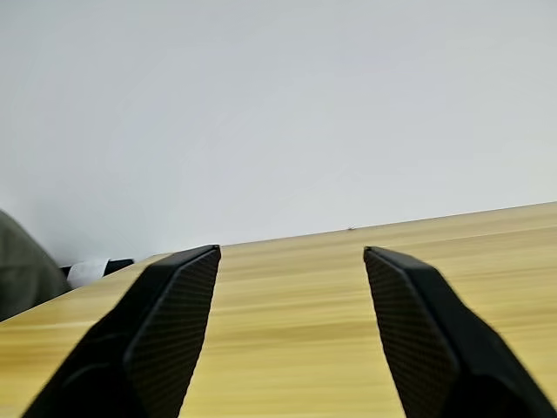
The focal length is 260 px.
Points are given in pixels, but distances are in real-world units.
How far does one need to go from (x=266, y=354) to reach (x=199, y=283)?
245 millimetres

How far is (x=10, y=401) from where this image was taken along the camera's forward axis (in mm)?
266

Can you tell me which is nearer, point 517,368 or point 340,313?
point 517,368

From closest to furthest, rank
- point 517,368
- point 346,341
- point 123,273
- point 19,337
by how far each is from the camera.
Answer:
1. point 517,368
2. point 346,341
3. point 19,337
4. point 123,273

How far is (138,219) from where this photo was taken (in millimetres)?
881

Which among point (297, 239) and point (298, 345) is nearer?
point (298, 345)

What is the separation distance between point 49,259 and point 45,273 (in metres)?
0.050

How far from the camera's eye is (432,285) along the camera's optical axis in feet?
0.214

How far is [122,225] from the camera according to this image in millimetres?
893

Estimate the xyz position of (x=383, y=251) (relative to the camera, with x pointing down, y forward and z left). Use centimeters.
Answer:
(0.9, 9.2, -3.5)

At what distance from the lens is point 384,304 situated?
8.3 centimetres

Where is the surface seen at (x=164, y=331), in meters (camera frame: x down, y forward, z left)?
(0.025, 0.063, 0.028)

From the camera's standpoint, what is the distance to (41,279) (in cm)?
68.3

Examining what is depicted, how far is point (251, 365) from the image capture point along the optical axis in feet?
0.921

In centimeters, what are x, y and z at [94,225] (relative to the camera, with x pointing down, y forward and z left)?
(-0.1, 90.6, 64.4)

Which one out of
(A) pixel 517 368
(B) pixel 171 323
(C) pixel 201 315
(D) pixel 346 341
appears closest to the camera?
(A) pixel 517 368

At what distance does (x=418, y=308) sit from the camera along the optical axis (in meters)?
0.061

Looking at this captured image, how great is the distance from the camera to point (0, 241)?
0.623 metres

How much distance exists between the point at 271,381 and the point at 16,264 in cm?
74.8

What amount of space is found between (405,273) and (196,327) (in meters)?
0.063

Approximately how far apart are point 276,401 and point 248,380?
41mm

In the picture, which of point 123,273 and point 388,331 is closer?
point 388,331

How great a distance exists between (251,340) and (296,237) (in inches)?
20.60
